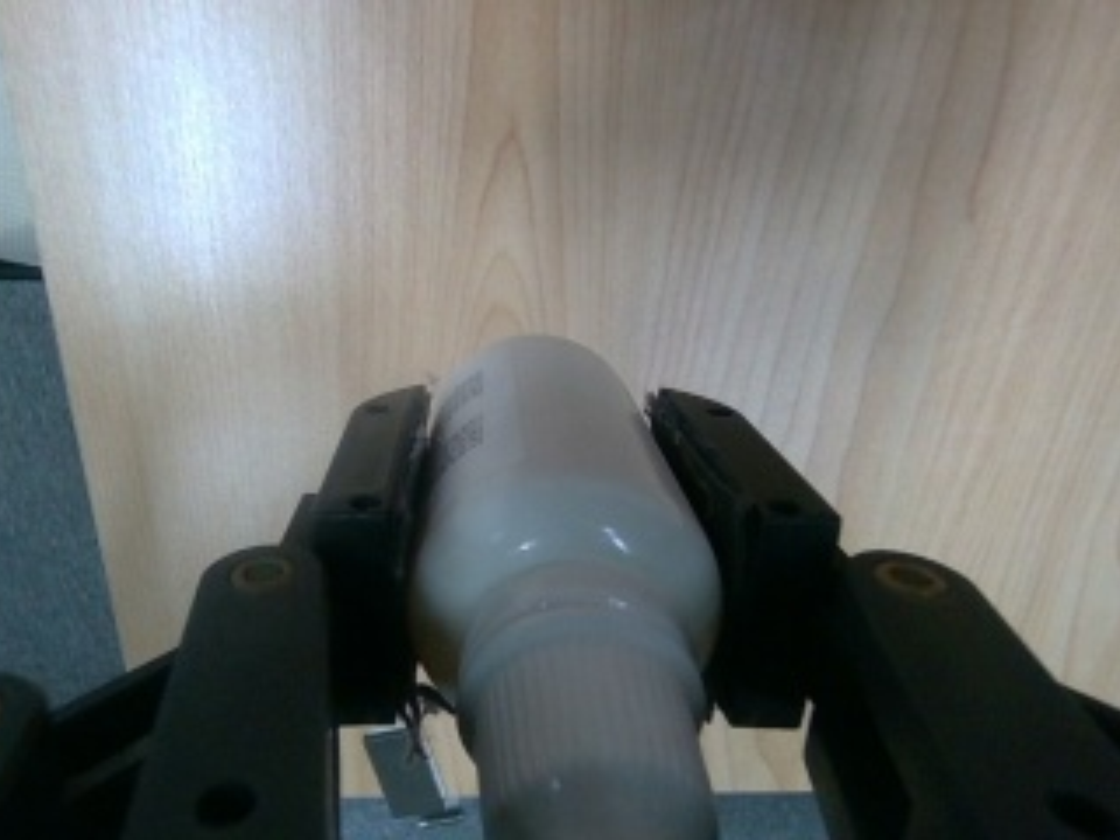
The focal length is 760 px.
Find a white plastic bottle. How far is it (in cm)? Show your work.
Pixel: (565, 568)
Edge pixels: (411, 588), (719, 588)
Size in pixels = 719 − 411 = 308 px
True size ≈ 3.1 cm
Depth = focal length × true size ÷ size in pixels = 760 × 3.1 ÷ 308 = 7.6 cm
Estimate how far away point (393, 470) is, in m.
0.083
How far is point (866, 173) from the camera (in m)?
0.203
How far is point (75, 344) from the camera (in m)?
0.215
